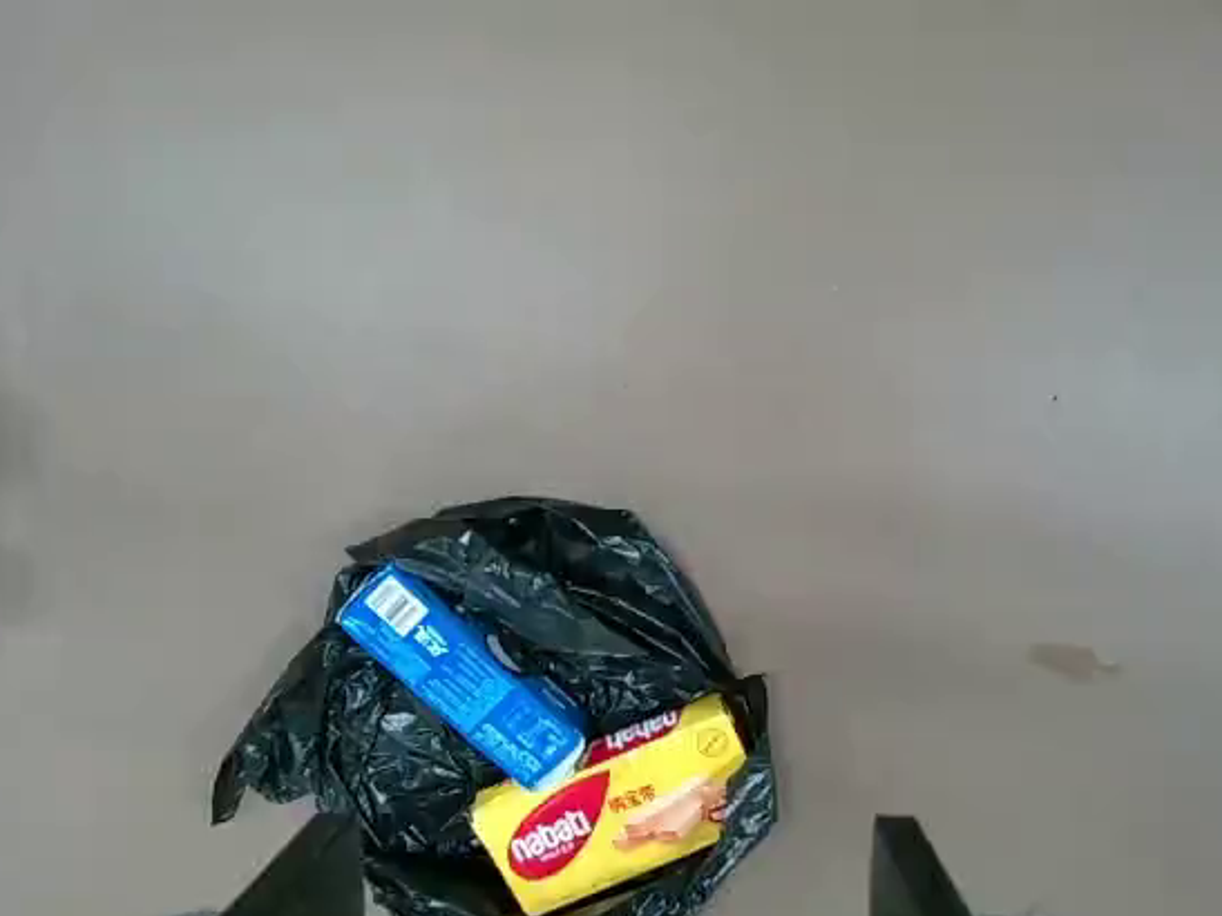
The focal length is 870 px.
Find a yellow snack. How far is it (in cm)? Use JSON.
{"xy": [642, 803], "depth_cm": 61.9}
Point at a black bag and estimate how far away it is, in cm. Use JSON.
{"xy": [581, 597], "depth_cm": 59.7}
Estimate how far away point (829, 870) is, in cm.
66.9
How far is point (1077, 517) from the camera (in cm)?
61.5
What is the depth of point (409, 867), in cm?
62.7
